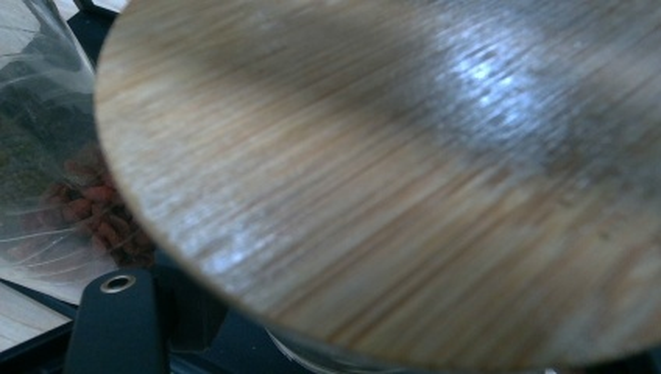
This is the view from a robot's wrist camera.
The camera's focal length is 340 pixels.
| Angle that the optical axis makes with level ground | 62 degrees |
